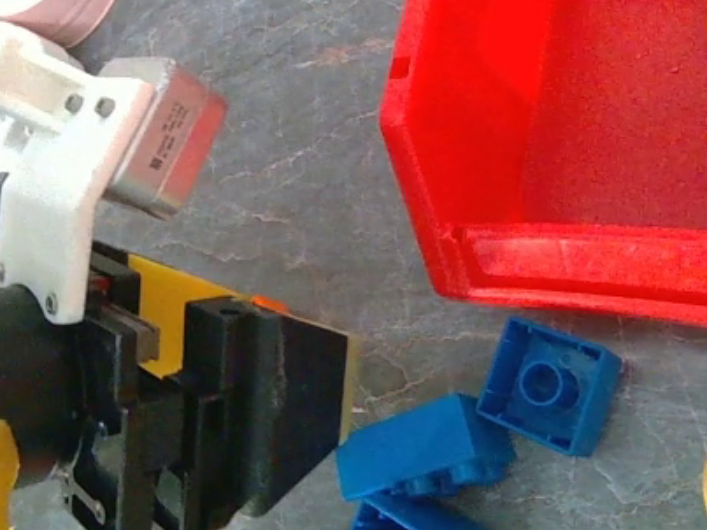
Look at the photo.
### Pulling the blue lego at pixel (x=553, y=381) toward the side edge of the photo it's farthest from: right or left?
Left.

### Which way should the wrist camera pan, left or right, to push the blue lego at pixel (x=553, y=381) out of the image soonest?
Left.

